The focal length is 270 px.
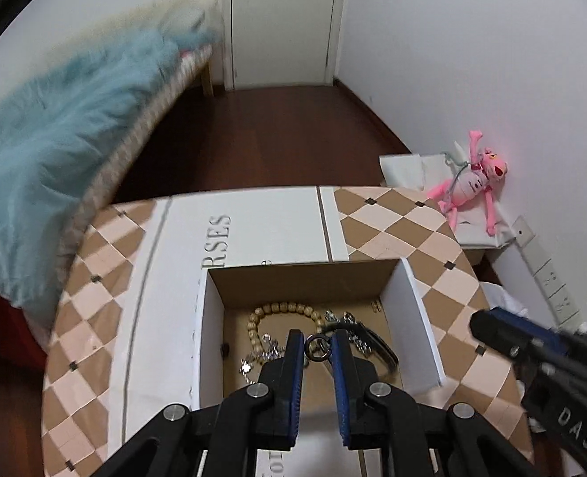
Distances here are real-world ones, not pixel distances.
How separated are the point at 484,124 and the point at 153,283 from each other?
40.11 inches

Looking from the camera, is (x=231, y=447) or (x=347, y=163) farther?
(x=347, y=163)

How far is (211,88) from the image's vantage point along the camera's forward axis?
1947 millimetres

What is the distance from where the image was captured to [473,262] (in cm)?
76.1

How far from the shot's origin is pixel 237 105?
5.882 feet

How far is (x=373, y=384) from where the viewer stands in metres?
0.071

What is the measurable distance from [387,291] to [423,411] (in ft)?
0.691

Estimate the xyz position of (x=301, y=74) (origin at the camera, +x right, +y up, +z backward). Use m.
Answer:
(0.046, 1.442, -2.075)

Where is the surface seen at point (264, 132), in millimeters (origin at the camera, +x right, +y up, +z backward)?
(-172, 611, -1482)

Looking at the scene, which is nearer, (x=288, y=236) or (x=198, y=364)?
(x=198, y=364)

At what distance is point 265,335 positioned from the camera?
0.833 feet

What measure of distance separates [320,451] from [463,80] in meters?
1.144

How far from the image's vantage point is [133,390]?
20.7 cm

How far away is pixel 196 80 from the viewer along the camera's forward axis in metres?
1.900

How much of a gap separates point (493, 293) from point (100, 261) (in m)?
0.918

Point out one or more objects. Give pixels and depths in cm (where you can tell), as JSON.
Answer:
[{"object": "open white cardboard box", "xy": [420, 319], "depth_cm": 19.7}, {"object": "small dark ring", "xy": [317, 348]}, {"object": "brown-and-cream checked cloth", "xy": [402, 230], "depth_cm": 35.6}, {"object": "wooden bead bracelet", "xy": [282, 310]}, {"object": "dark band", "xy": [380, 341]}]

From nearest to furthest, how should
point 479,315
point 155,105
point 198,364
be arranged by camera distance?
point 479,315, point 198,364, point 155,105

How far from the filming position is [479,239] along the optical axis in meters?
0.695
